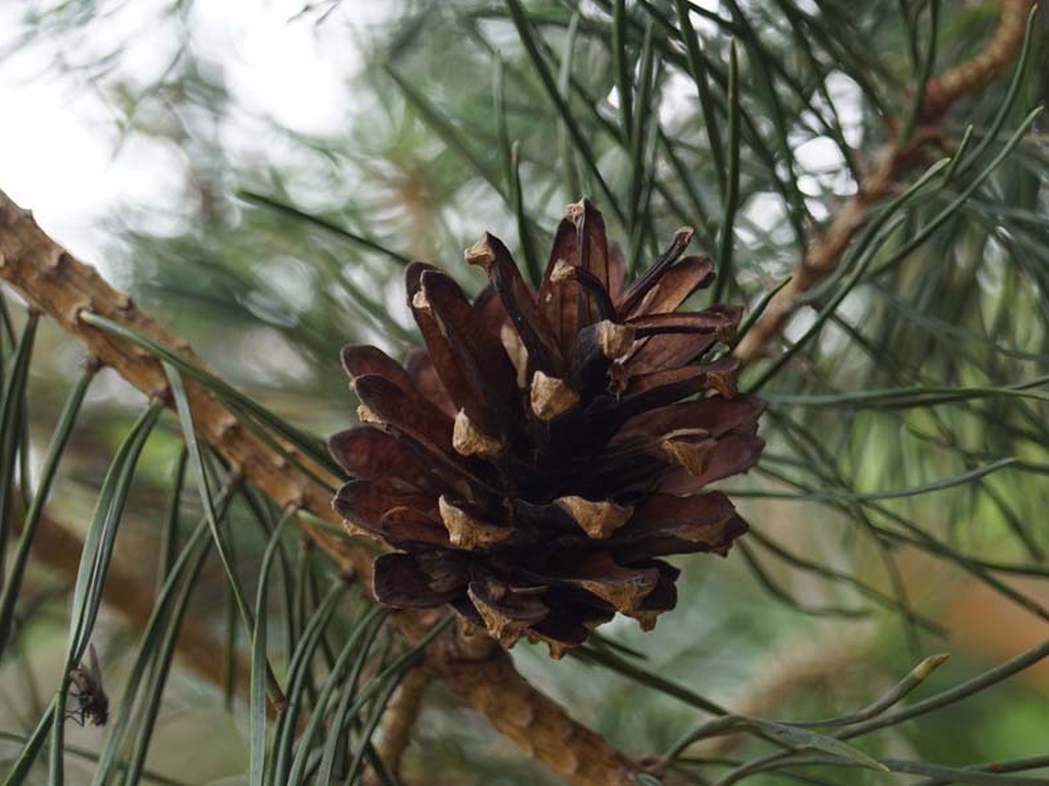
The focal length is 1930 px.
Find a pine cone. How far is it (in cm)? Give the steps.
Pixel: (549, 441)
Opposite edges: (379, 599), (711, 280)
Size in the image = sqrt((711 - 379)^2 + (599 - 280)^2) = 460 px
Real size ≈ 4.5 cm
Distance = focal length * real size / size in the image = 1930 * 4.5 / 460 = 18.9 cm
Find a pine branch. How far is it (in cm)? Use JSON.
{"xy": [904, 149], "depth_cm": 23.3}
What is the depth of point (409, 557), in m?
0.186
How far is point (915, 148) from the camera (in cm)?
23.4
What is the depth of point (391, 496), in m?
0.187
